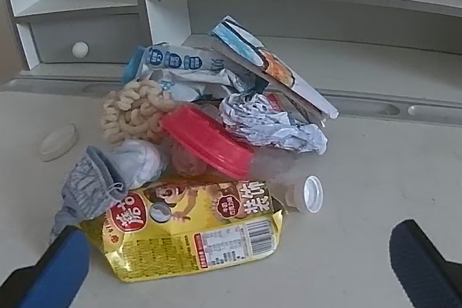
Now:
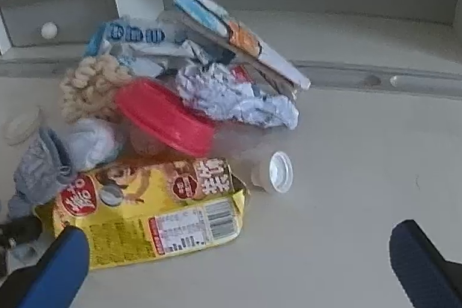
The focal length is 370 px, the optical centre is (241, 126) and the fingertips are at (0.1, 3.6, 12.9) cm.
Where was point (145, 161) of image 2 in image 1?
[189, 181]
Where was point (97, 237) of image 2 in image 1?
[143, 251]
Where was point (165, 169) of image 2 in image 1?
[211, 190]
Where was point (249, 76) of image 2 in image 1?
[281, 103]
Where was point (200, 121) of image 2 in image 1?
[241, 146]
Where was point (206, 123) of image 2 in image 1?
[247, 148]
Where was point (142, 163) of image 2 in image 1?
[189, 184]
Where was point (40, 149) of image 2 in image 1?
[89, 167]
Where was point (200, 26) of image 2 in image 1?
[237, 56]
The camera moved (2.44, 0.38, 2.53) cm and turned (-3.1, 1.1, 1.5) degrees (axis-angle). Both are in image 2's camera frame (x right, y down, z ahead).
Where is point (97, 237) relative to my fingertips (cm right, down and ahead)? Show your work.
Match in image 1: (143, 251)
Lens distortion: too large to triangulate
Depth ≈ 23.2 cm
Right of the camera ≈ -9.9 cm
Down from the camera ≈ 7.6 cm
Offset = (right, down, depth) - fingertips = (-9.9, 7.6, 23.2) - (0.1, 3.6, 12.9) = (-10.0, 4.0, 10.3) cm
Is that point where the fingertips would close? no
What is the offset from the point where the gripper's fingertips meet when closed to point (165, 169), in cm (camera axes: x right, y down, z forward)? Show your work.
Match in image 1: (211, 190)
Lens distortion: small
With the camera's turn undone = (211, 190) rotated by (3.1, -1.1, -1.5) degrees = (206, 170)
Parallax in x = 206 - 165 = 41 px
Pixels from centre = 206 - 241 = -35 px
Depth = (focal length × move right - pixels from centre × move ahead) / parallax = (370 × 2.44 - (-35) × 2.53) / 41 = (902.8 - (-88.55)) / 41 = 991.35 / 41 = 24.2 cm
Right of the camera = (x - centre x) × depth / focal length = (165 - 241) × 24.2 / 370 = -5.0 cm
Down from the camera = (y - centre y) × depth / focal length = (169 - 126) × 24.2 / 370 = 2.8 cm
Offset = (right, down, depth) - fingertips = (-5.0, 2.8, 24.2) - (0.1, 3.6, 12.9) = (-5.1, -0.8, 11.3) cm
Is that point where the fingertips would close? no
